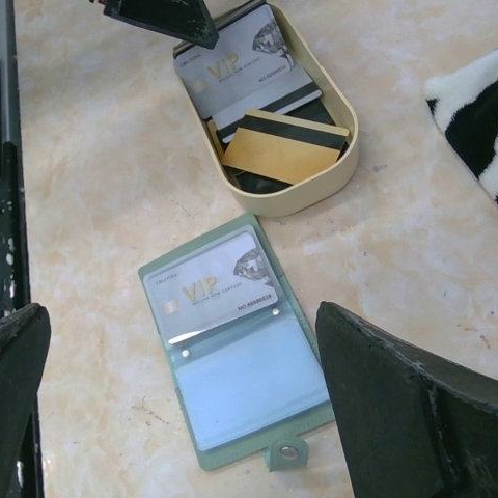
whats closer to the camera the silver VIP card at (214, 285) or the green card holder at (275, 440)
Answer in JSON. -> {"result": "green card holder"}
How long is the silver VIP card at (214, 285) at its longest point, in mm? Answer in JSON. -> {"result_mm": 91}
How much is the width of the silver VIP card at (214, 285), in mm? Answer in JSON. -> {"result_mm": 57}
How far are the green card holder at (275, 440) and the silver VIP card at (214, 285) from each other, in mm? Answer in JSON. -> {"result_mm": 110}
